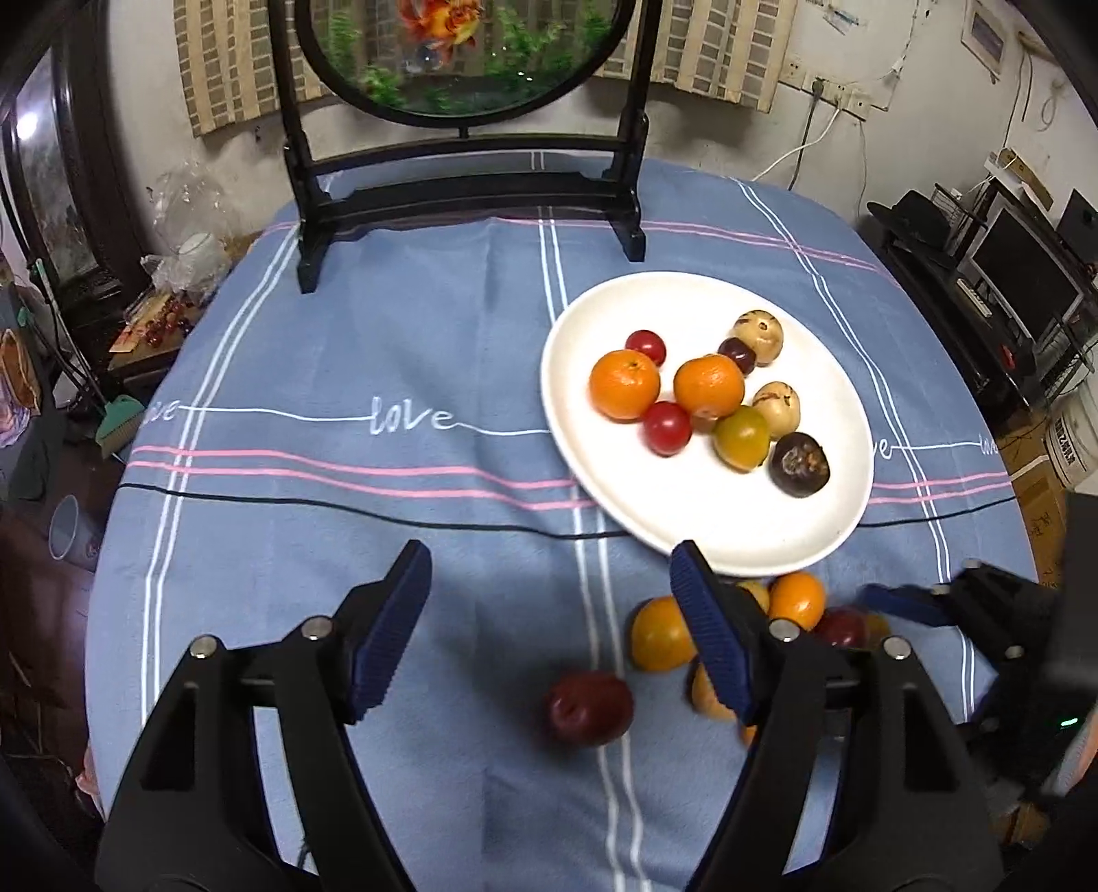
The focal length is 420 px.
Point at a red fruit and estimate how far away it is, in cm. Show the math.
Pixel: (646, 342)
Opposite edges: (630, 335), (666, 355)
Size in pixels = sqrt((666 - 630)^2 + (355 - 335)^2) = 41 px
True size: about 2.9 cm
Depth = focal length * true size / size in pixels = 420 * 2.9 / 41 = 29.7 cm
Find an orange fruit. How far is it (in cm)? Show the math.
Pixel: (623, 382)
Opposite edges: (604, 414), (643, 355)
Size in pixels = sqrt((643 - 604)^2 + (414 - 355)^2) = 71 px
True size: about 4.5 cm
Depth = focal length * true size / size in pixels = 420 * 4.5 / 71 = 26.6 cm
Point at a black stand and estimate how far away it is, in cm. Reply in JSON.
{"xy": [611, 196], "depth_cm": 40.8}
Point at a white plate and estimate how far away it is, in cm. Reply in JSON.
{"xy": [745, 525], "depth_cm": 24.3}
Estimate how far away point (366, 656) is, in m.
0.069
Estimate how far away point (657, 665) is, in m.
0.185
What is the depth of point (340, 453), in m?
0.256
